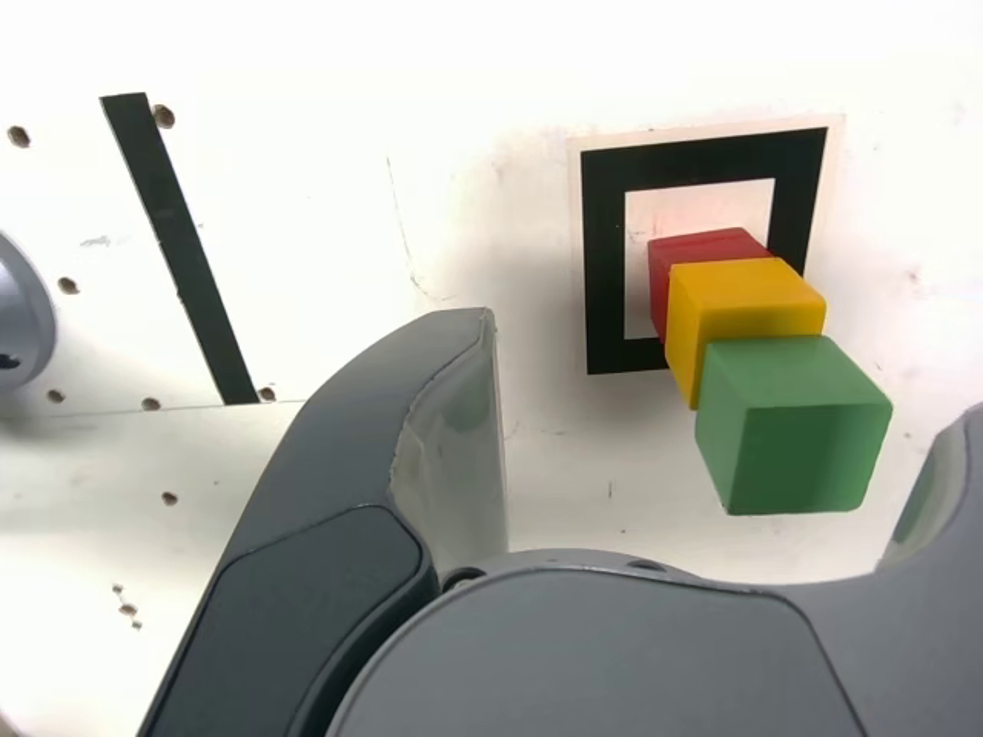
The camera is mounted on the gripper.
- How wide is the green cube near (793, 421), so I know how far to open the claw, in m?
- 0.055 meters
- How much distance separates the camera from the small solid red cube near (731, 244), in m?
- 0.242 meters
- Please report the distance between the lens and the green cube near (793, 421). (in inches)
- 6.4 inches
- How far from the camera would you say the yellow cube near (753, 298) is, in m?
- 0.192 meters
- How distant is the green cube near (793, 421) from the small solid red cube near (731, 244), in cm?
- 10.5 centimeters
